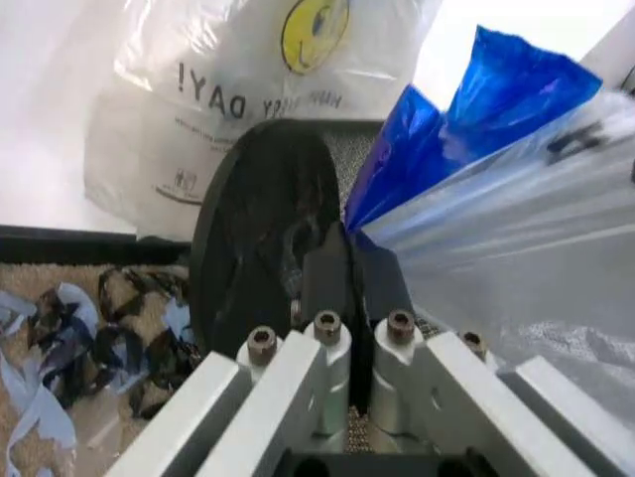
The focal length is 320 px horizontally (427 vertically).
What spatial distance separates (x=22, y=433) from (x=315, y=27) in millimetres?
408

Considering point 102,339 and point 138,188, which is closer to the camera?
point 138,188

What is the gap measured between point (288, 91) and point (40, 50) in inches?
7.62

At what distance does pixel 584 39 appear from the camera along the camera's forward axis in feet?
1.643

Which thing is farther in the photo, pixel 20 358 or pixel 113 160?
pixel 20 358

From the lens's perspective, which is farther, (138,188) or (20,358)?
(20,358)

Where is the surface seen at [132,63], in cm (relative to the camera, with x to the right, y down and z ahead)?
(-12.2, -8.9, 21.3)

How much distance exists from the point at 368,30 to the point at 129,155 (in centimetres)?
23.4

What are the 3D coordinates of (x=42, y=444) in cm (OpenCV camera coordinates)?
(-28.1, 15.8, 32.9)

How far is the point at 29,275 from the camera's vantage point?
1.239 ft

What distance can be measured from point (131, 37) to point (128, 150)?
0.193 ft

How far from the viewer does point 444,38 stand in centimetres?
38.9

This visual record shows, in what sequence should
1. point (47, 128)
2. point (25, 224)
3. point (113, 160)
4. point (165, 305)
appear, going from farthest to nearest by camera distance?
point (165, 305), point (25, 224), point (47, 128), point (113, 160)

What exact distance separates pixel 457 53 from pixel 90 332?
0.530m

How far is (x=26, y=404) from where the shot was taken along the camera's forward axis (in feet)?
1.092

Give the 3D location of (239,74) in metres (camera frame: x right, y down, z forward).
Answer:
(-0.052, -0.086, 0.222)

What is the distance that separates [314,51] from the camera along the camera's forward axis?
263 mm

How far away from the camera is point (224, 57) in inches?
8.43

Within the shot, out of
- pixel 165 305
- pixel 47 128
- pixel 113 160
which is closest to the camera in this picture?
pixel 113 160

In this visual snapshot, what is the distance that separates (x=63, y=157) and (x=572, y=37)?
0.684 meters

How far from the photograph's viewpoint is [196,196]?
267 millimetres

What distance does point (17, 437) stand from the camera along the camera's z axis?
1.057 feet

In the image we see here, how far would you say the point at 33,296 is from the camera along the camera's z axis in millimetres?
370
